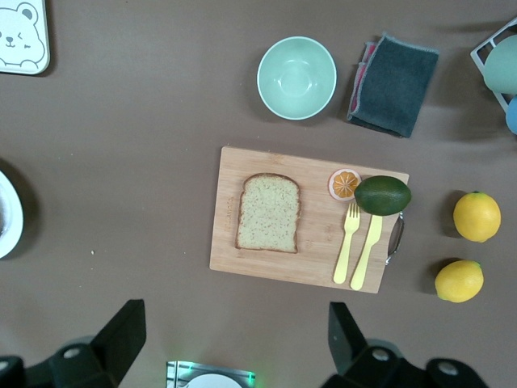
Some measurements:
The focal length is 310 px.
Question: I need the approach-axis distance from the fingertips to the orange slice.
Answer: 38.5 cm

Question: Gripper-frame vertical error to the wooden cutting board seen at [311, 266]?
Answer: 12.4 cm down

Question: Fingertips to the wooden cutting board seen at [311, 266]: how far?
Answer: 44.8 cm

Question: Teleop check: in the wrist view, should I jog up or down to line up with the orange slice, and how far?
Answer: 3.8 cm up

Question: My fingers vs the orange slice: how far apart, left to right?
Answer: 15.9 cm to the right

